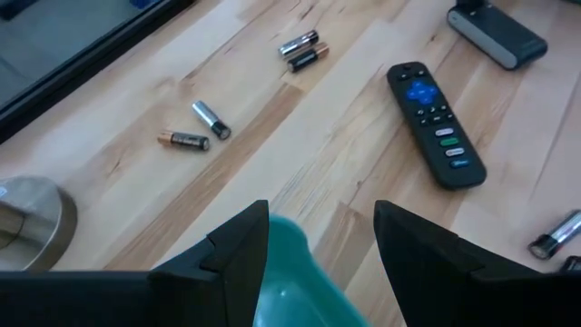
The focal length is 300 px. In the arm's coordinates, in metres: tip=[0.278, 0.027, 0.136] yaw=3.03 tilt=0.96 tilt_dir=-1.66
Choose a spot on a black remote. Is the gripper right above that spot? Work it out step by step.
Black remote: at (450, 155)
Spot straight below the gripper: (313, 277)
Error right in the picture ~ 0.117 m
Error up in the picture ~ 0.099 m
Picture right, in the arm's axes = (cos(yaw), sin(yaw)) = (cos(3.03), sin(3.03)) = (-0.994, 0.111)
Picture up, in the arm's axes = (-sin(yaw), cos(yaw)) = (-0.111, -0.994)
Move = error right * picture right + error up * picture up = 0.117 * (-0.994, 0.111) + 0.099 * (-0.111, -0.994) = (-0.127, -0.085) m
Goal = tip + move = (0.278, 0.027) + (-0.127, -0.085) = (0.151, -0.058) m
Length of the move = sqrt((-0.127)**2 + (-0.085)**2) = 0.153 m
Lined up (within 0.02 m)? 0.153 >= 0.02, so no
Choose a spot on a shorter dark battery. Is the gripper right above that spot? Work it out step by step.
Shorter dark battery: at (196, 142)
Spot straight below the gripper: (313, 277)
Error right in the picture ~ -0.104 m
Error up in the picture ~ 0.127 m
Picture right, in the arm's axes = (cos(yaw), sin(yaw)) = (cos(3.03), sin(3.03)) = (-0.994, 0.111)
Picture up, in the arm's axes = (-sin(yaw), cos(yaw)) = (-0.111, -0.994)
Move = error right * picture right + error up * picture up = -0.104 * (-0.994, 0.111) + 0.127 * (-0.111, -0.994) = (0.089, -0.138) m
Goal = tip + move = (0.278, 0.027) + (0.089, -0.138) = (0.367, -0.111) m
Length of the move = sqrt(0.089**2 + (-0.138)**2) = 0.164 m
Lined up (within 0.02 m)? 0.164 >= 0.02, so no
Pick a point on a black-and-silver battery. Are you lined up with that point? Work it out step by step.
Black-and-silver battery: at (202, 110)
Spot straight below the gripper: (313, 277)
Error right in the picture ~ -0.104 m
Error up in the picture ~ 0.165 m
Picture right, in the arm's axes = (cos(yaw), sin(yaw)) = (cos(3.03), sin(3.03)) = (-0.994, 0.111)
Picture up, in the arm's axes = (-sin(yaw), cos(yaw)) = (-0.111, -0.994)
Move = error right * picture right + error up * picture up = -0.104 * (-0.994, 0.111) + 0.165 * (-0.111, -0.994) = (0.085, -0.176) m
Goal = tip + move = (0.278, 0.027) + (0.085, -0.176) = (0.363, -0.149) m
Length of the move = sqrt(0.085**2 + (-0.176)**2) = 0.195 m
Lined up (within 0.02 m)? 0.195 >= 0.02, so no
